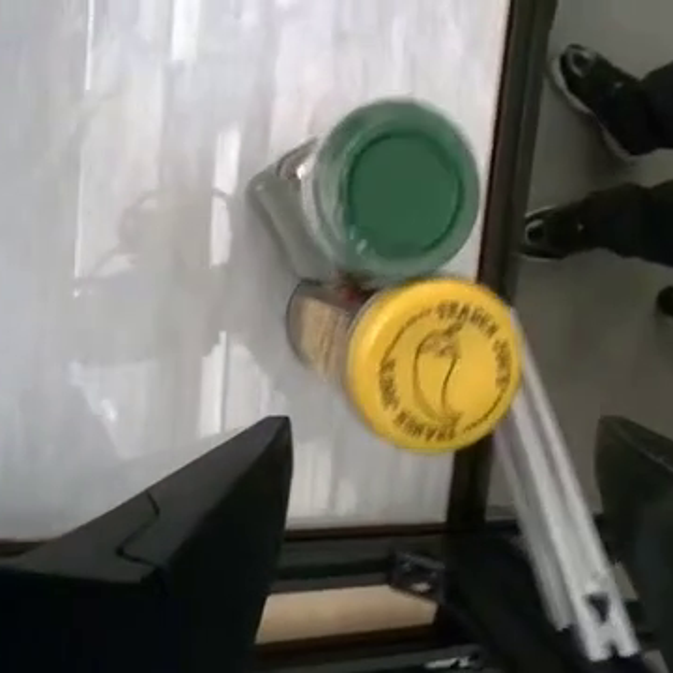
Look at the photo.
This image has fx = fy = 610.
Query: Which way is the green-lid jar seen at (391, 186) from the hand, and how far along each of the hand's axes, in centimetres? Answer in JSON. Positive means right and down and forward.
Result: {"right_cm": -1.1, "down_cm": -3.9, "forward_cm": 6.7}
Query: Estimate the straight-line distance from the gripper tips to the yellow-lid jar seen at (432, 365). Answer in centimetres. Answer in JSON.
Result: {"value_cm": 6.1}
